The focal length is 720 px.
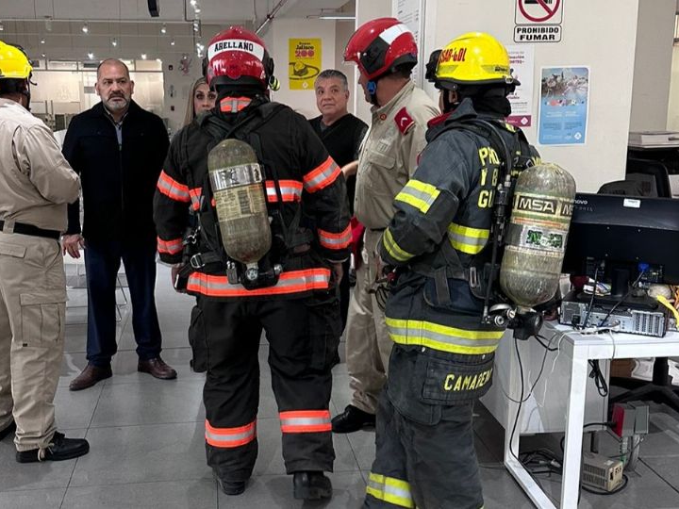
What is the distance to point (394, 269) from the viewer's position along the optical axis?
7.79 ft

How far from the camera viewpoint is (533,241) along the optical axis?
6.93 ft

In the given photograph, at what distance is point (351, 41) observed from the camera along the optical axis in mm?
2966

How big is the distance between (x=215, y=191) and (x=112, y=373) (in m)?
2.10

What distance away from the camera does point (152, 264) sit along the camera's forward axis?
3.91 m

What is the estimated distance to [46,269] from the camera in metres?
2.96

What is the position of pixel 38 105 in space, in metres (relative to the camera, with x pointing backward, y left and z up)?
(-19.17, 8.25, 4.10)

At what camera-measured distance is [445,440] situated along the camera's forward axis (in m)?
2.20

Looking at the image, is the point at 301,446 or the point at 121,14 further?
the point at 121,14

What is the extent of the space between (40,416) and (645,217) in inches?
98.8

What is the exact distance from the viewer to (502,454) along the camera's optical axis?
3.18 m

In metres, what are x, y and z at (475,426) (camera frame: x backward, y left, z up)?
(-3.43, -0.64, -0.81)

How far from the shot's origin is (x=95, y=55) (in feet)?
67.2

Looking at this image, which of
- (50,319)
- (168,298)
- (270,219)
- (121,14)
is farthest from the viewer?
(121,14)

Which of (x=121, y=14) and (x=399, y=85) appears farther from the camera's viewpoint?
(x=121, y=14)

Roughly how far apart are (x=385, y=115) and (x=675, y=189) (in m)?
2.55

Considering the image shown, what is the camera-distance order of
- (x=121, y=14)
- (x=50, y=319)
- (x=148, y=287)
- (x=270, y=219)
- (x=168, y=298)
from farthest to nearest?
(x=121, y=14)
(x=168, y=298)
(x=148, y=287)
(x=50, y=319)
(x=270, y=219)

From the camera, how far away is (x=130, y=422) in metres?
3.42

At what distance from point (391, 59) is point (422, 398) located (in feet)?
4.50

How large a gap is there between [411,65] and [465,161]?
93 centimetres

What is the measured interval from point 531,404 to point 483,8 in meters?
1.75

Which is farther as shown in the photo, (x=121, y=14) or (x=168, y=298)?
(x=121, y=14)

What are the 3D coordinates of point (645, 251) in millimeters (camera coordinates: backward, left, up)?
(-2601, -1077, 12)
